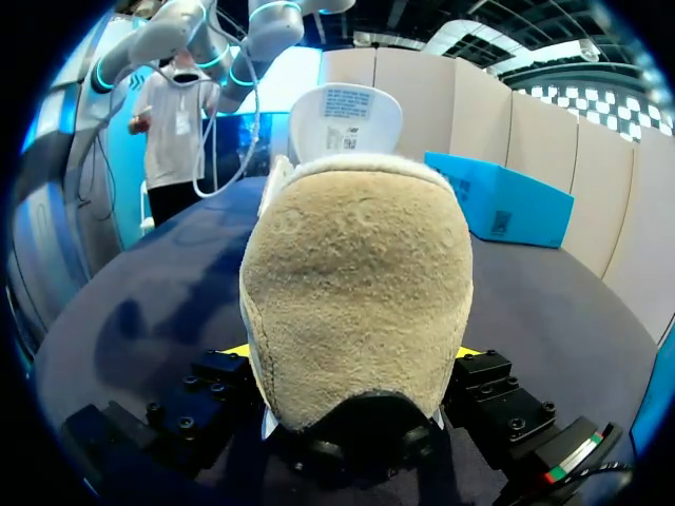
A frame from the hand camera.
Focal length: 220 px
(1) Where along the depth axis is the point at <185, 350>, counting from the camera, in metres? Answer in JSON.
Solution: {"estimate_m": 0.121}
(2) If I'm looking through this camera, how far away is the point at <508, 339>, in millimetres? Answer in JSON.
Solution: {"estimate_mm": 152}
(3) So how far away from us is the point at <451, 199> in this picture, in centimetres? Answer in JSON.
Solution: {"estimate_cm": 6.1}
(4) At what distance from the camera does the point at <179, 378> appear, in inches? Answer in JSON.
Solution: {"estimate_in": 3.9}
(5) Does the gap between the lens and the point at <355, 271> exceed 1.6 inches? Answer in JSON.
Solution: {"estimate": true}
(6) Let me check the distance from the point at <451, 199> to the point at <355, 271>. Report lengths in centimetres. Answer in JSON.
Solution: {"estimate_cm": 3.6}
